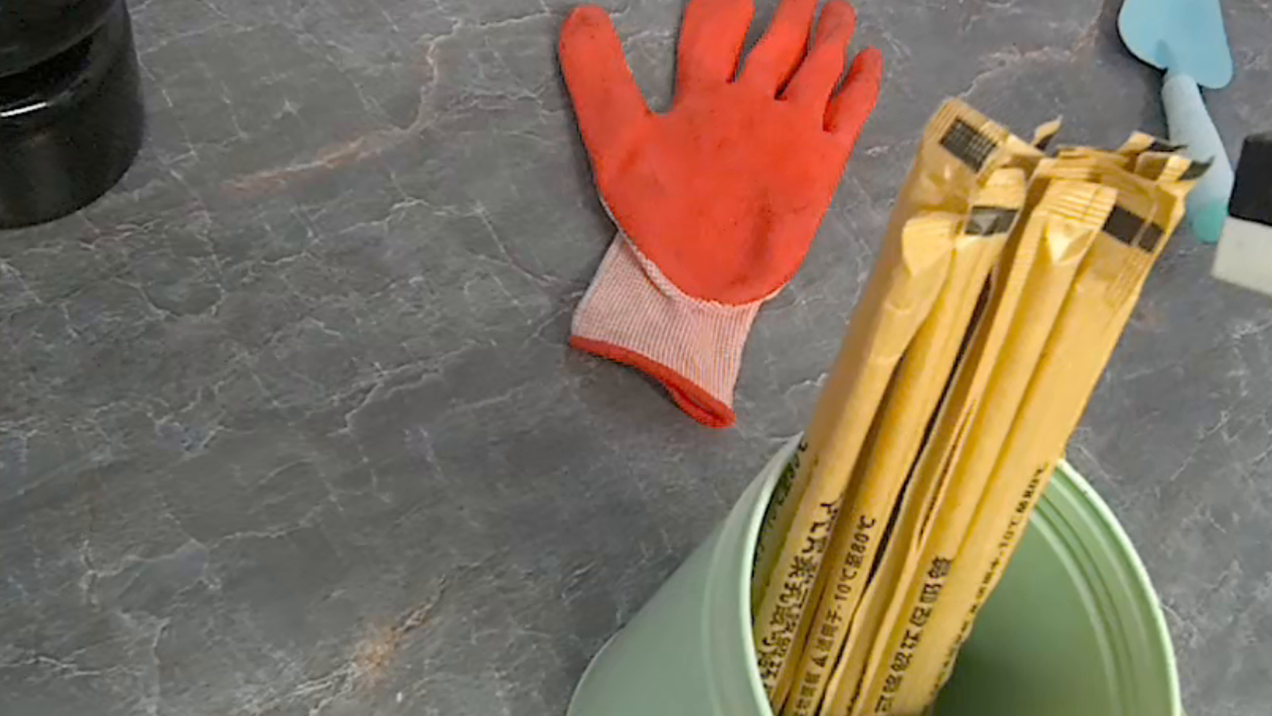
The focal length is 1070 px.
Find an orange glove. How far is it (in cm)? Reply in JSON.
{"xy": [718, 177], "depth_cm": 44.1}
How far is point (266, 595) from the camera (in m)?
0.330
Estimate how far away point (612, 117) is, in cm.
43.8
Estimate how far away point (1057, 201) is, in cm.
18.3
